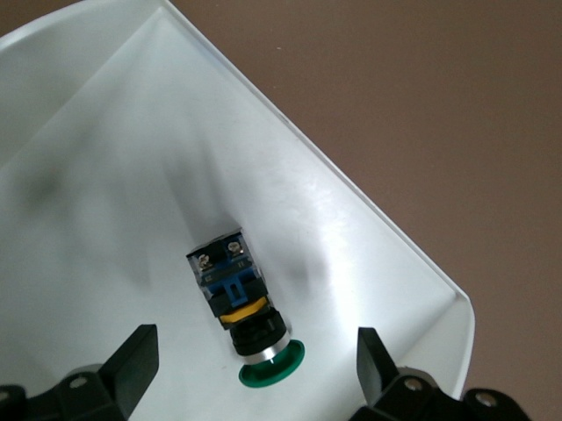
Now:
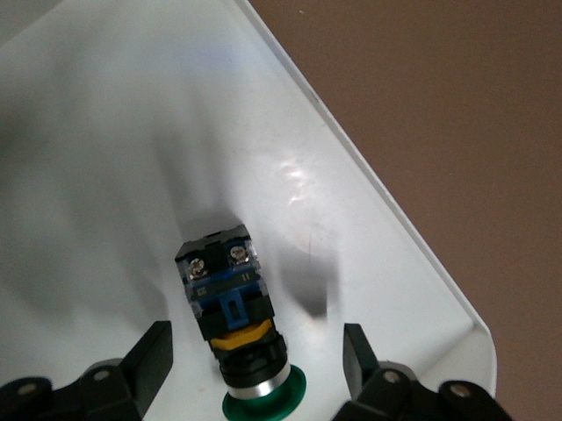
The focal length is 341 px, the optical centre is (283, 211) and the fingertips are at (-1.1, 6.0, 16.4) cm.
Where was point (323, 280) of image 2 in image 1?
[312, 264]
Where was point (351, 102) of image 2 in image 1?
[327, 117]
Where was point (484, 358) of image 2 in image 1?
[463, 321]
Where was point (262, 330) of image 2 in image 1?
[258, 305]
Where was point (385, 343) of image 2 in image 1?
[375, 317]
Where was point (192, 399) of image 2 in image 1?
[215, 374]
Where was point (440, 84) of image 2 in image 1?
[410, 88]
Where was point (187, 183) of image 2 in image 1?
[193, 199]
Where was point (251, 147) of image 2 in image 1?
[241, 165]
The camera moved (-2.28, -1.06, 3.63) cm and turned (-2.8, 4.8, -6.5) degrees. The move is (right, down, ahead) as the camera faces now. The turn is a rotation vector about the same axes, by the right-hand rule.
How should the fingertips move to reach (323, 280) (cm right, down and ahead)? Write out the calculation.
Same point in image 1: (312, 264)
Lens distortion: small
Without the rotation = (312, 264) rotated by (2.8, -4.8, 6.5) degrees = (278, 248)
Shift in x = 278 - 323 = -45 px
Pixels from centre = 278 - 283 = -5 px
Depth = (focal length × move right - pixels from centre × move ahead) / shift = (341 × (-2.28) - (-5) × 3.63) / (-45) = (-777.48 - (-18.15)) / (-45) = -759.33 / (-45) = 16.9 cm
Right of the camera = (x - centre x) × depth / focal length = (323 - 283) × 16.9 / 341 = 2.0 cm
Down from the camera = (y - centre y) × depth / focal length = (280 - 211) × 16.9 / 341 = 3.4 cm
From the fingertips = (right, down, depth) - fingertips = (2.0, 3.4, 16.9) - (-1.1, 6.0, 16.4) = (3.1, -2.6, 0.5) cm
Would closing now pinch that exact spot? no
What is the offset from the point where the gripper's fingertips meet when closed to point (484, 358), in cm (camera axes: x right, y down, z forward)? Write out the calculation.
Same point in image 1: (463, 321)
Lens distortion: small
Without the rotation = (463, 321) rotated by (2.8, -4.8, 6.5) degrees = (414, 316)
Shift in x = 414 - 484 = -70 px
Pixels from centre = 414 - 283 = 131 px
Depth = (focal length × move right - pixels from centre × move ahead) / shift = (341 × (-2.28) - 131 × 3.63) / (-70) = (-777.48 - 475.53) / (-70) = -1253.01 / (-70) = 17.9 cm
Right of the camera ≈ 10.7 cm
Down from the camera ≈ 7.8 cm
From the fingertips = (right, down, depth) - fingertips = (10.7, 7.8, 17.9) - (-1.1, 6.0, 16.4) = (11.8, 1.8, 1.5) cm
Would closing now pinch that exact spot? no
